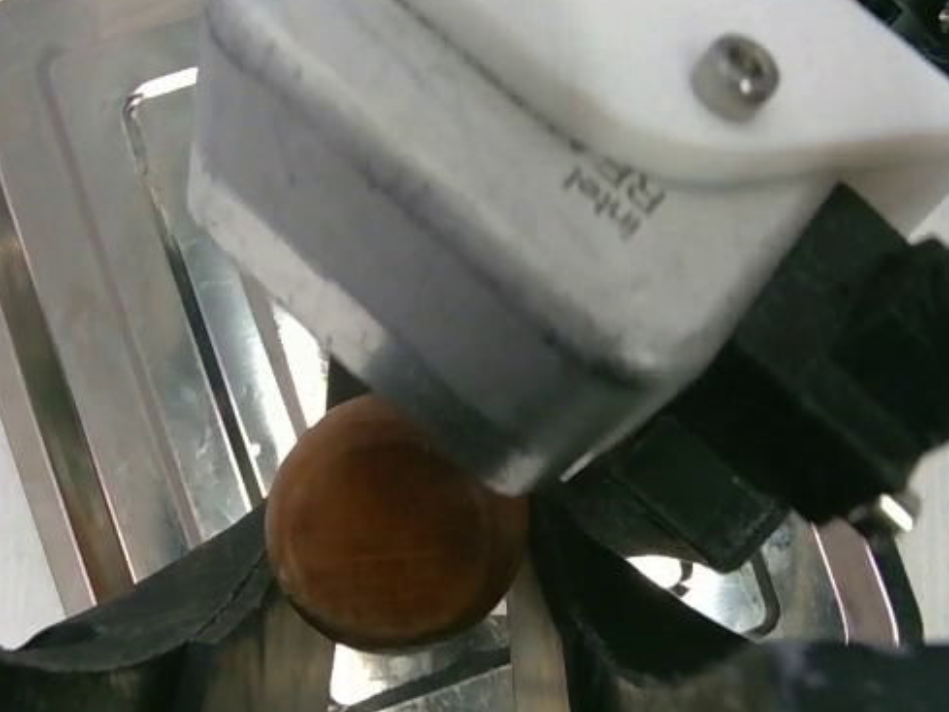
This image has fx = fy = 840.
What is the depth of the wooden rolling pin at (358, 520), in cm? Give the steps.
True span ≈ 3.0 cm
Opposite edges: (282, 467), (488, 612)
Apparent span = √((488 − 282)² + (612 − 467)²) = 252 px
Distance = focal length × true span / apparent span = 840 × 3.0 / 252 = 10.0 cm
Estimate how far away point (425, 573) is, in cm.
9.8
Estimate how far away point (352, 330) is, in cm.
6.7
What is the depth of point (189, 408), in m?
0.278
